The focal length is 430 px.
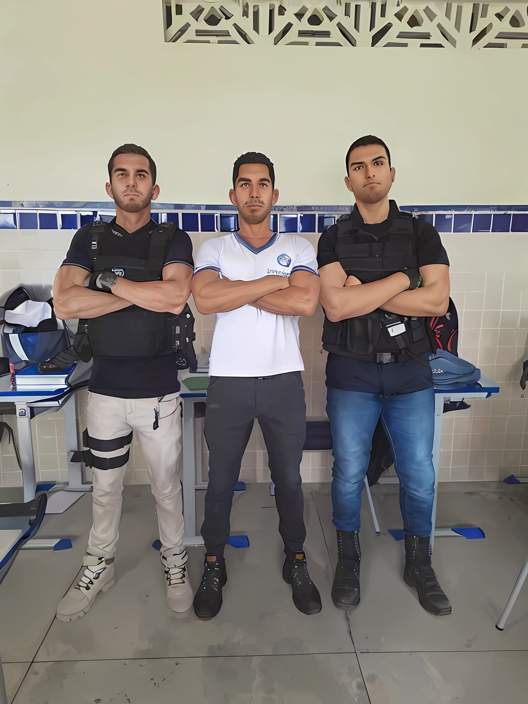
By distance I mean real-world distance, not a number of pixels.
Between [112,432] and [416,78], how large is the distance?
2686 millimetres

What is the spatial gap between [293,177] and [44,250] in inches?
64.1

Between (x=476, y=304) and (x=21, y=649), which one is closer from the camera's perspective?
(x=21, y=649)

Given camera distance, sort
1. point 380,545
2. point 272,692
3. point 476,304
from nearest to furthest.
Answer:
point 272,692
point 380,545
point 476,304

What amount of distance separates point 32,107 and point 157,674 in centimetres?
298

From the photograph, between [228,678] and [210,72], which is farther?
[210,72]

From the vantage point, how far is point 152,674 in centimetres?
160

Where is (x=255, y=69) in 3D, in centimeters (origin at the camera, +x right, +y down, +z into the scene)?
(-5, -168, 258)

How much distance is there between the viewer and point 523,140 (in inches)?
108

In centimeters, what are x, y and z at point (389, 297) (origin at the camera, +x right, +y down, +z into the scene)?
(53, -23, 181)

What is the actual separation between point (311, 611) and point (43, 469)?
2070 millimetres

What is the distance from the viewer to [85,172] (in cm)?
265

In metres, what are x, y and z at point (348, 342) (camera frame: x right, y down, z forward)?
(0.38, -0.04, 1.92)

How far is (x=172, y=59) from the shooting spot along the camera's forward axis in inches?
101

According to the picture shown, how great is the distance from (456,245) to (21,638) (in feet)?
10.3

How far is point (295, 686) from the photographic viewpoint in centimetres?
156

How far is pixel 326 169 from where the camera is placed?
107 inches

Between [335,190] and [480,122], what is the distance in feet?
3.26

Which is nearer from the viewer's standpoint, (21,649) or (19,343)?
(21,649)

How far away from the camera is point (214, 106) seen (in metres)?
2.61

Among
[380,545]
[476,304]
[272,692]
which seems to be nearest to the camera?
[272,692]

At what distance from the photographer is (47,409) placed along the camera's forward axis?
7.77 feet

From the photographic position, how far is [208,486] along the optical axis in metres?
1.86
